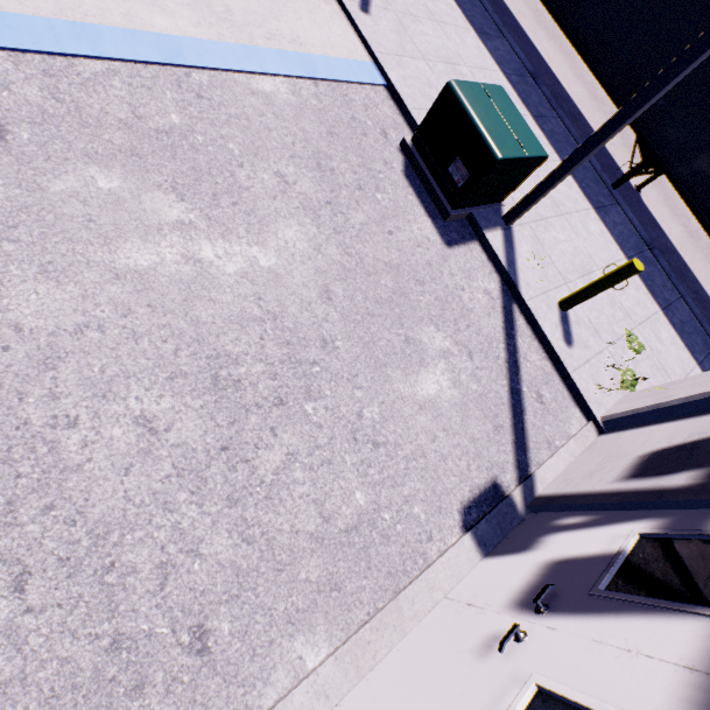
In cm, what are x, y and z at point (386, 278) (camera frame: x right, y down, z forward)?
(41, -99, 481)

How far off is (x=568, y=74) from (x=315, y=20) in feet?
29.6

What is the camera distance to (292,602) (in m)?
3.06

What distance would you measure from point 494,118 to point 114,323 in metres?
5.38

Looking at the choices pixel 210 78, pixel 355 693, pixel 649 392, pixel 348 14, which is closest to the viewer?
pixel 355 693

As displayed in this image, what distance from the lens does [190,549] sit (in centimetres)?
292

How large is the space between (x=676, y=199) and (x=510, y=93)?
6.99 m

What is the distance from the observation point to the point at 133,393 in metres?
3.15

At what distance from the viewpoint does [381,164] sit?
561 cm

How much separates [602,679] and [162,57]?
22.9ft

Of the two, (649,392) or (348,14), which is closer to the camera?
(649,392)

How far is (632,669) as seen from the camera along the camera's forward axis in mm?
1969

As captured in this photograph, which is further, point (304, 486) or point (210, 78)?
point (210, 78)

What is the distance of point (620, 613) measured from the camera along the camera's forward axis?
2.34 meters

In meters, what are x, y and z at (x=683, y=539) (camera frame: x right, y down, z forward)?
(2.44, 1.36, 2.71)

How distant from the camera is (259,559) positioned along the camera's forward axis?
308cm

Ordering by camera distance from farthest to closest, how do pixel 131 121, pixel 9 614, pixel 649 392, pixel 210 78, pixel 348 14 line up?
pixel 348 14 → pixel 649 392 → pixel 210 78 → pixel 131 121 → pixel 9 614

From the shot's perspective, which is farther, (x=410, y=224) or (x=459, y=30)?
(x=459, y=30)

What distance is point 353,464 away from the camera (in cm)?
371

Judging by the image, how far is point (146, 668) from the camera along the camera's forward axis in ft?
8.44

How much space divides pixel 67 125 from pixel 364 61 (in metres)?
4.83

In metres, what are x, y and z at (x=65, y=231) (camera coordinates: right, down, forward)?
(-2.59, -1.11, 3.41)

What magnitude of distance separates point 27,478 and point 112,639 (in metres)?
1.26
